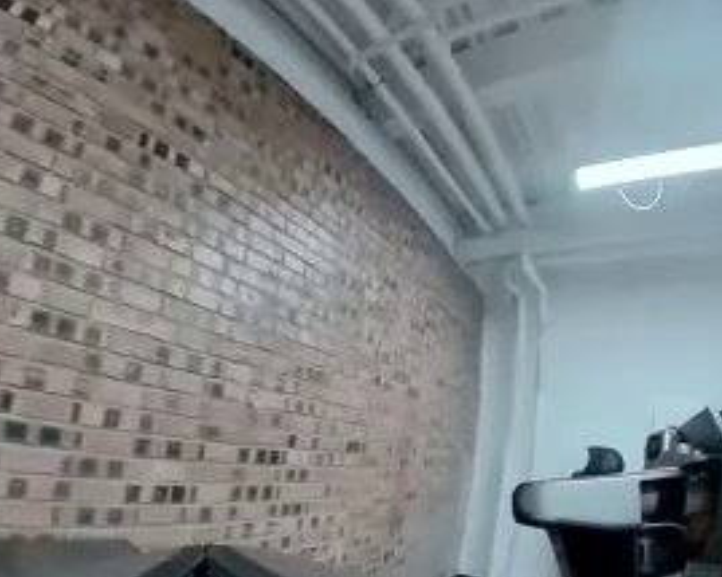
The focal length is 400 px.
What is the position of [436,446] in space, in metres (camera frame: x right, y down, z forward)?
(0.497, 0.955, 2.482)

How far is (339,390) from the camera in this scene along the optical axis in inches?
62.94

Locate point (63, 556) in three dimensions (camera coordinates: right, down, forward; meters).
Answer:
(-0.548, 0.537, 0.539)

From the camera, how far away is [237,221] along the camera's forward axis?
1.210 metres

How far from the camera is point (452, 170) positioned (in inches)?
95.55

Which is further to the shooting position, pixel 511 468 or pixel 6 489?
pixel 511 468

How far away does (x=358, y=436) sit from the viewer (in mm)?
1701

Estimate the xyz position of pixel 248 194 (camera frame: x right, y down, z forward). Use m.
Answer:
(-0.347, -0.309, 1.264)

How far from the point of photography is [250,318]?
1209mm

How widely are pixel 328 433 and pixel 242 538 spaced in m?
0.534

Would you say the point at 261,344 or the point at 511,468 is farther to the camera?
the point at 511,468

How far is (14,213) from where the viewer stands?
0.630 metres

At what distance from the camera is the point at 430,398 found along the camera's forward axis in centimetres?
243.7

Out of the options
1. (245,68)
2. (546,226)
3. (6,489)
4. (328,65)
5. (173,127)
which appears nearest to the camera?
(6,489)

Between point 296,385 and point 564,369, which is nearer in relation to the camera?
point 296,385

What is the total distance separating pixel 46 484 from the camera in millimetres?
608

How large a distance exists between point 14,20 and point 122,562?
129.5 centimetres

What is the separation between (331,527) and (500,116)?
239.8 cm

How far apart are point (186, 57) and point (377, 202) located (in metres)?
1.147

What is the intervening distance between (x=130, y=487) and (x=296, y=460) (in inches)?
25.54

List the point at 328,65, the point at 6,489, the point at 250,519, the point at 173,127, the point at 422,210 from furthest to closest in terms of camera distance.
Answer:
1. the point at 422,210
2. the point at 328,65
3. the point at 250,519
4. the point at 173,127
5. the point at 6,489

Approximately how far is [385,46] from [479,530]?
325.5cm

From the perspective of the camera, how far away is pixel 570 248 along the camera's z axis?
2.727 metres
